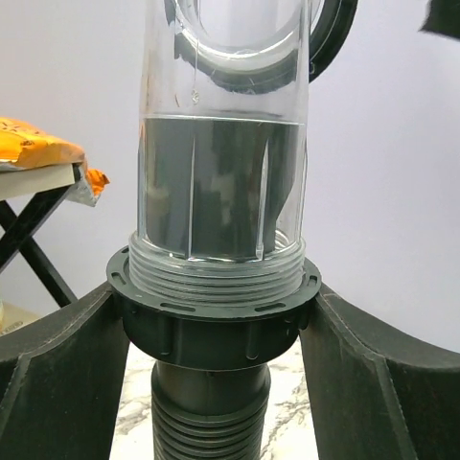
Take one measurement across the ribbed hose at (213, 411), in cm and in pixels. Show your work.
Actual span ~ 3.8 cm
Opposite edges: (152, 411), (265, 411)
Apparent span = 265 - 152 = 113 px
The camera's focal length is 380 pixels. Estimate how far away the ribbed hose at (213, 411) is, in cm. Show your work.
Distance = focal length * actual span / apparent span = 380 * 3.8 / 113 = 12.8 cm
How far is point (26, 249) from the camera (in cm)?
47.2
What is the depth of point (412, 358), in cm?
6.7
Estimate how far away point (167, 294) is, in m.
0.10
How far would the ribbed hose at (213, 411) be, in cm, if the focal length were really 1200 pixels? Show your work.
Distance = focal length * actual span / apparent span = 1200 * 3.8 / 113 = 40.4 cm
